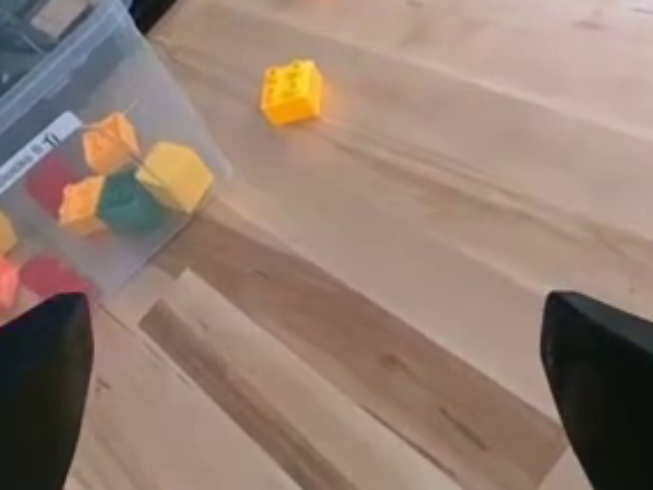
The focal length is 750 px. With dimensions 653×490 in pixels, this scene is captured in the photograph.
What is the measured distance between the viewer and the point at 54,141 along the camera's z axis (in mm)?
356

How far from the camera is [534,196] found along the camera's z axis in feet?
1.205

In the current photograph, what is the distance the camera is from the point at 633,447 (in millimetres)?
91

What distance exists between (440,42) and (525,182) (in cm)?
12.1

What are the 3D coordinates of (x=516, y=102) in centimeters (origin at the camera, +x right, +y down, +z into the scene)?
(9.9, -7.6, 40.2)

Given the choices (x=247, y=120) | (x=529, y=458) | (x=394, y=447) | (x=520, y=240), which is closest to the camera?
(x=529, y=458)

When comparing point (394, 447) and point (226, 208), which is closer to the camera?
point (394, 447)

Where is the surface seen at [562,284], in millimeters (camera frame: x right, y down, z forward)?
(102, 16, 339)

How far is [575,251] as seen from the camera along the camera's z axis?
0.345m

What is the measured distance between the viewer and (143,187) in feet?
1.364

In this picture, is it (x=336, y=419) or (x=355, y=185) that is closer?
(x=336, y=419)

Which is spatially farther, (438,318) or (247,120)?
(247,120)

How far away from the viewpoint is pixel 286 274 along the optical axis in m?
0.407

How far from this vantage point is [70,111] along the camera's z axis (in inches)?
13.82

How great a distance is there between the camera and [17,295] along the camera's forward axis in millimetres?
405

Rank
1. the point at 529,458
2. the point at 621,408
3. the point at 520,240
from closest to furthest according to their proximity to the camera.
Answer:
the point at 621,408 < the point at 529,458 < the point at 520,240

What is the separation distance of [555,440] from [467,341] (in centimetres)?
5.6

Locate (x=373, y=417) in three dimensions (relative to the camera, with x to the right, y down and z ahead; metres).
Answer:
(0.020, 0.076, 0.343)

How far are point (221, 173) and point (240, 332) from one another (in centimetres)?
10.8

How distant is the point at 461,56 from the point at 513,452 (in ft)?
0.750

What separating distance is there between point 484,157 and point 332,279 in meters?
0.100

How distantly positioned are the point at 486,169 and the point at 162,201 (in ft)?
0.602

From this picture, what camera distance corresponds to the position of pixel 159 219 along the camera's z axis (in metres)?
0.442
